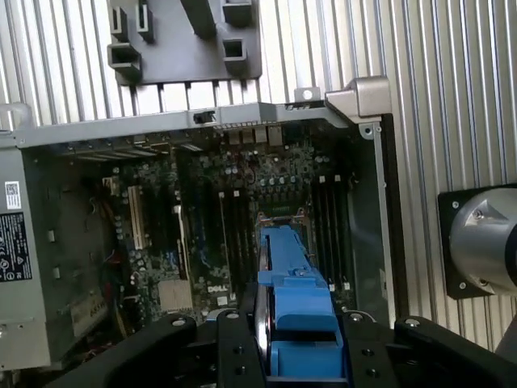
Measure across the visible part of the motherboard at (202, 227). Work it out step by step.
Real span ≈ 32.1 cm
Edge pixels: (117, 235), (348, 215)
Span in the image = √((348 - 117)² + (235 - 215)²) = 232 px
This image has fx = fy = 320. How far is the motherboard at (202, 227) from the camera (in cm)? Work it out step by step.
Depth = focal length · real span / span in the image = 320 · 32.1 / 232 = 44.3 cm
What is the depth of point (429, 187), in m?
0.462
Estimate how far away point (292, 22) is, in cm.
44.3
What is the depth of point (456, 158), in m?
0.457
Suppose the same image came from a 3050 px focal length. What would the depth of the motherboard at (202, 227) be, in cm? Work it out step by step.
Depth = focal length · real span / span in the image = 3050 · 32.1 / 232 = 422.0 cm
